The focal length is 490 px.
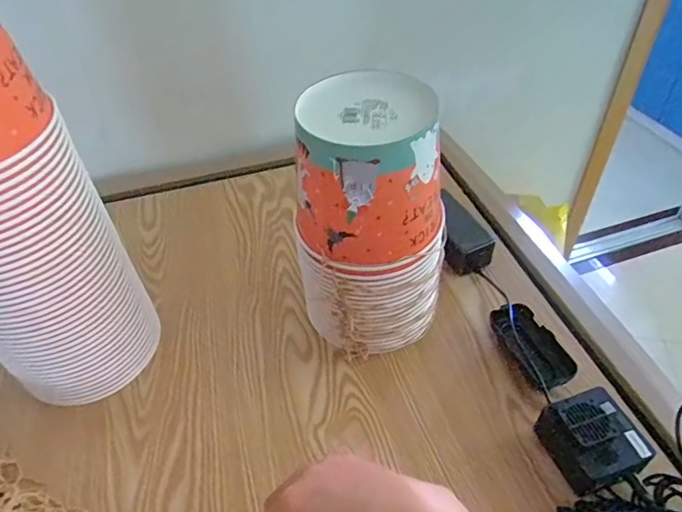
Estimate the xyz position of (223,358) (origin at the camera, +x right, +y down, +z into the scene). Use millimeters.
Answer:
(-141, 123, 592)

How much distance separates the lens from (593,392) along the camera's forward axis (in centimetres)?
48.4

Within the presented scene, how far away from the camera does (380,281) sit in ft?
1.617

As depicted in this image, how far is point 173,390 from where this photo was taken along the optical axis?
1.843 ft

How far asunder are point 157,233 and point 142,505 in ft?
1.291

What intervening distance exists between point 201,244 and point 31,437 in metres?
0.319

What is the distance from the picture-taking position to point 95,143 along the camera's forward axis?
859 millimetres

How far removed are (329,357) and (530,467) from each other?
9.44 inches

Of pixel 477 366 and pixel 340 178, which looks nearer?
pixel 340 178

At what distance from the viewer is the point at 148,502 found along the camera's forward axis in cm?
48.1

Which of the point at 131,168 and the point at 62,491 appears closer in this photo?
the point at 62,491

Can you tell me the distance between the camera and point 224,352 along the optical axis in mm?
598

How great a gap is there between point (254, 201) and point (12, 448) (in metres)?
0.447

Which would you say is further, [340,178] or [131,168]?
[131,168]

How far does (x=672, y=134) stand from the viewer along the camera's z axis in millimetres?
1860

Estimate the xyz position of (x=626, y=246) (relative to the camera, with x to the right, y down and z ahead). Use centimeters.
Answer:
(91.9, -3.2, 159.2)

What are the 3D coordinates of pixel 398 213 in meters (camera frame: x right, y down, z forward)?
(0.053, -0.039, 0.448)

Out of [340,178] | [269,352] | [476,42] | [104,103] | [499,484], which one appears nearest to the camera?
[340,178]

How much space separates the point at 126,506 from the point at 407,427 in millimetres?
288

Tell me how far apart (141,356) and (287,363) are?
170 mm

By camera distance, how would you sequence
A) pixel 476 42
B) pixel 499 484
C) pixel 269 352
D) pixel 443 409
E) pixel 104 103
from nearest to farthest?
1. pixel 499 484
2. pixel 443 409
3. pixel 269 352
4. pixel 104 103
5. pixel 476 42

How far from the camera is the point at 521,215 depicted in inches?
29.68

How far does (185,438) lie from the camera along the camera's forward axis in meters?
0.524
